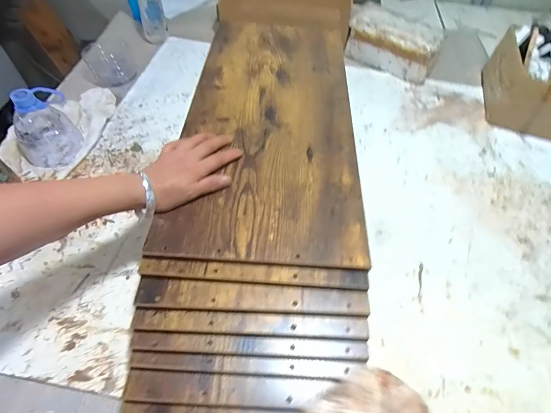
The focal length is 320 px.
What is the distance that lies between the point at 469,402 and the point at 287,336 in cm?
26.7

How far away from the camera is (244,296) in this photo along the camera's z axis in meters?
0.381

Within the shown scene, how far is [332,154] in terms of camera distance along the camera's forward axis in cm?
48.8

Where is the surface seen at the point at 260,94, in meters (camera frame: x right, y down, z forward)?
(-0.026, -0.198, 0.569)

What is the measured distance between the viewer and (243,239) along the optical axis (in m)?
0.398

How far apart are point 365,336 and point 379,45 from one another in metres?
0.740

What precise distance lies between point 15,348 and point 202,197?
314mm

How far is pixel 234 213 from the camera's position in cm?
42.1

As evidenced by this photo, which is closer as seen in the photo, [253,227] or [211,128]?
[253,227]

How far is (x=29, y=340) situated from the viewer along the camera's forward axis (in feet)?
1.438

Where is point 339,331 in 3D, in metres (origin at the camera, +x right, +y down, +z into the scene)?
(0.076, 0.148, 0.375)

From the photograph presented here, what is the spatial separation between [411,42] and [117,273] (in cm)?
80.8

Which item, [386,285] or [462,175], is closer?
[386,285]

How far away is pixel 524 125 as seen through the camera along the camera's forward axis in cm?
72.2

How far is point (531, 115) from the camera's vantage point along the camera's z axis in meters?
0.698

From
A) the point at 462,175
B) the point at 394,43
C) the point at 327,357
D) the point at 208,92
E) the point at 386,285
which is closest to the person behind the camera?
the point at 327,357

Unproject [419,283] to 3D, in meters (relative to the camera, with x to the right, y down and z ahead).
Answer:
(0.229, 0.123, 0.502)

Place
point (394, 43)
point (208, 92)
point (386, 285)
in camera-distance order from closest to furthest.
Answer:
point (386, 285) < point (208, 92) < point (394, 43)

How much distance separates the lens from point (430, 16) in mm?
1106

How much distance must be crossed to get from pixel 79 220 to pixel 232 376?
0.242 m

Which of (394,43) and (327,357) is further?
(394,43)

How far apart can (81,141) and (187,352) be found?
0.510 m

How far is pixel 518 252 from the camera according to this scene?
0.546 metres
